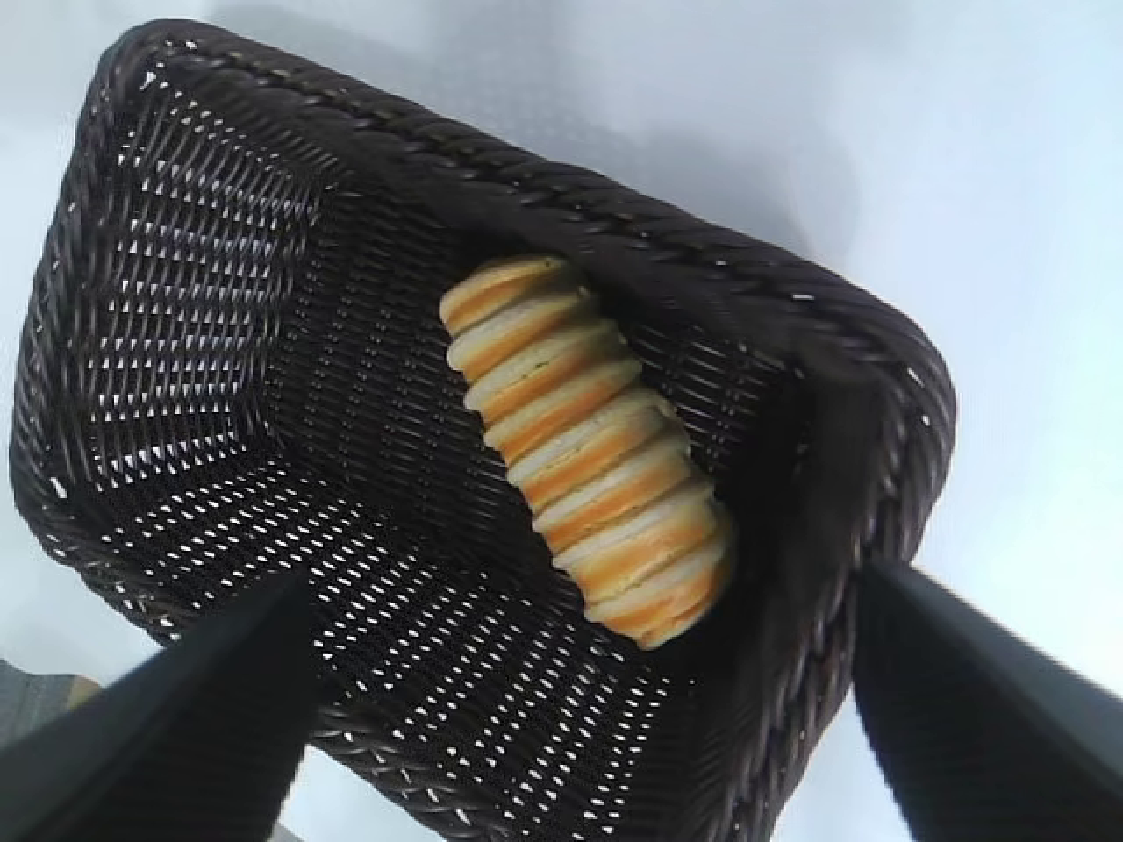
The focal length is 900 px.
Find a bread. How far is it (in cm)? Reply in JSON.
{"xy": [586, 446], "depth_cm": 29.8}
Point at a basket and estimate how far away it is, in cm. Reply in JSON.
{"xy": [886, 388], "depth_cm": 21.5}
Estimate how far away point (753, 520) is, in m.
0.34
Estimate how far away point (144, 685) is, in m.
0.09
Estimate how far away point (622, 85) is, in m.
0.35
